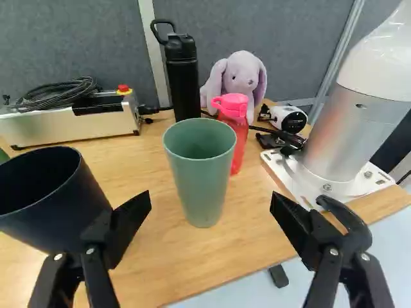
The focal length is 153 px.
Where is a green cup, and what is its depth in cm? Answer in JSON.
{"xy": [201, 174], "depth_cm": 16.4}
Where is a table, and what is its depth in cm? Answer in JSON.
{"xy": [212, 263], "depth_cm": 22.7}
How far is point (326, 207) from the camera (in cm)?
28.1
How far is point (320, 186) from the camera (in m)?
0.319
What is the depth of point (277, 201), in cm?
16.8
